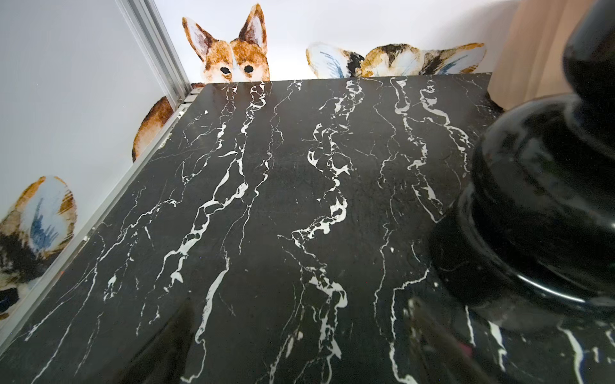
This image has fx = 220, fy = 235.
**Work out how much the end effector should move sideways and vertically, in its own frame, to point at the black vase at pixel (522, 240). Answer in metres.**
To line the gripper up with the black vase at pixel (522, 240) in its own frame, it should move 0.103 metres to the right and 0.022 metres up.

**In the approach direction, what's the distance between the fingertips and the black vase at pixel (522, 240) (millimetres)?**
The black vase at pixel (522, 240) is 16 millimetres ahead.

